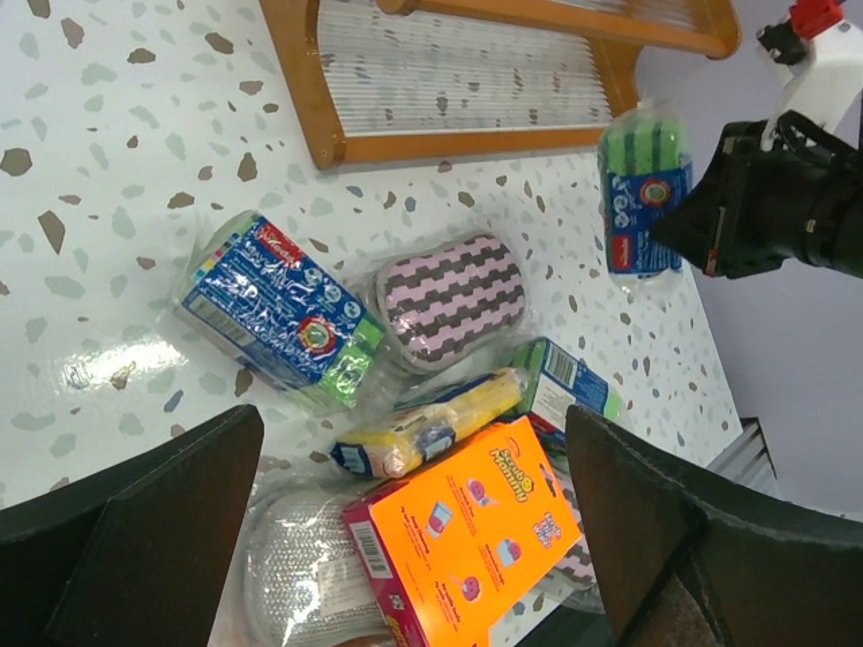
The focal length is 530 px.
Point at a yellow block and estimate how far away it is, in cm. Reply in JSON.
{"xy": [425, 425], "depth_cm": 35.2}
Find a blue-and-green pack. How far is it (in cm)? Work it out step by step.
Position in the image: (277, 324)
Edge pixels: (208, 255), (362, 378)
Span in the image = √((362 - 208)² + (378 - 255)²) = 197 px
Actual span ≈ 11.8 cm
Depth = focal length · actual span / span in the image = 530 · 11.8 / 197 = 31.7 cm
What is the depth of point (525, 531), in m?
0.36
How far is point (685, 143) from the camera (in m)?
0.41
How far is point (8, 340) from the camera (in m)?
0.29
